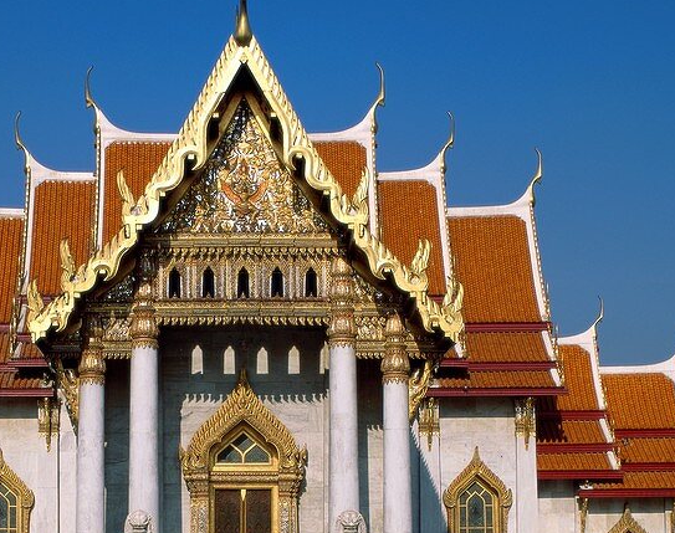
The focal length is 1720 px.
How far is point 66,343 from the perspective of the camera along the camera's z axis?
86.8ft

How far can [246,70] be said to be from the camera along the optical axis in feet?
87.4

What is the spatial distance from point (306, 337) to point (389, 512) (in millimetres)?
3633

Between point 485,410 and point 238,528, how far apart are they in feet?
18.8

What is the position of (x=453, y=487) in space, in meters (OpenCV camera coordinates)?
(2.05, 3.93, 30.67)

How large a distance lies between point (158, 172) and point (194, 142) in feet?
2.38

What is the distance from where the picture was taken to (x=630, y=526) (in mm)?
33128

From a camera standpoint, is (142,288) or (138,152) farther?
(138,152)

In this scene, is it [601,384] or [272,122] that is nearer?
[272,122]

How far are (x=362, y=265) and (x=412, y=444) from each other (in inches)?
189

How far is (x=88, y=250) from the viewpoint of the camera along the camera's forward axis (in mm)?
32056

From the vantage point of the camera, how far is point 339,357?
26.3 metres

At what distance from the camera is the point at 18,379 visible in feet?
97.4

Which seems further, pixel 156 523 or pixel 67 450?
pixel 67 450

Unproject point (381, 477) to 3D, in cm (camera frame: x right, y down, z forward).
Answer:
(71, 347, 2830)

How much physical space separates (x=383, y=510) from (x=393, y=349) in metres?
2.76

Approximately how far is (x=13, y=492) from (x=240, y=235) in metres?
6.73

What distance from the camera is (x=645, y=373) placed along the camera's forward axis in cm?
3651

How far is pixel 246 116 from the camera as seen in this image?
1061 inches

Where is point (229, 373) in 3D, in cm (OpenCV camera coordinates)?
(-179, 177, 2829)

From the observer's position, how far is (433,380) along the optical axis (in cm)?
2964
